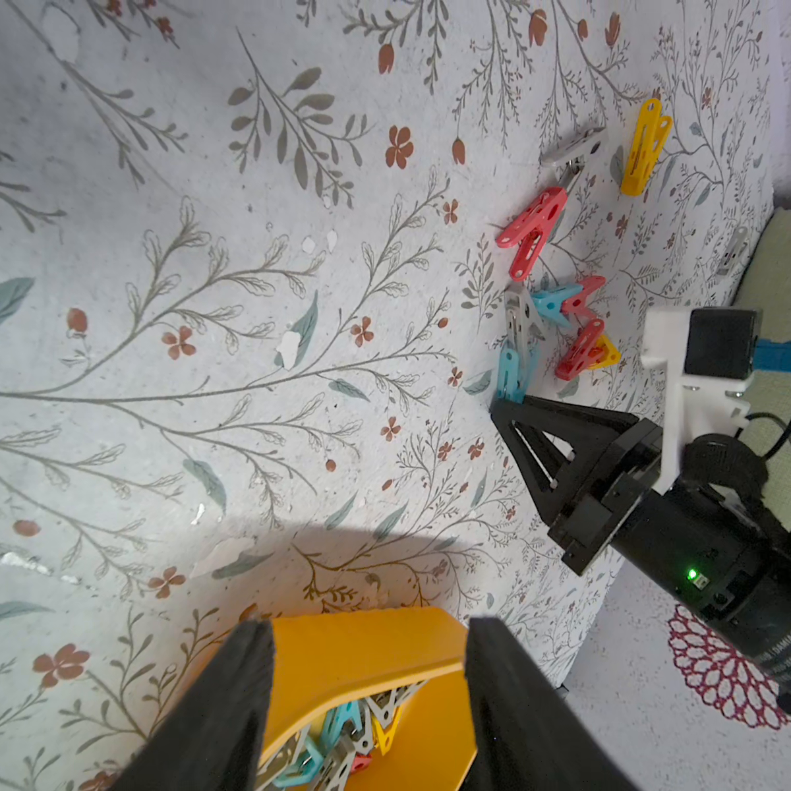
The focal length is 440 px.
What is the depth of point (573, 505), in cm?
26.3
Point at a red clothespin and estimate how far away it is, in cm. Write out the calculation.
Position in the image: (585, 352)
Edge pixels: (569, 380), (604, 324)
Apparent size = √((604 - 569)² + (380 - 324)²) = 66 px
Real size ≈ 5.2 cm
Depth = focal length · real size / apparent size = 440 · 5.2 / 66 = 34.7 cm
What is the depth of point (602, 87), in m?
0.273
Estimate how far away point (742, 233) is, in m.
0.514
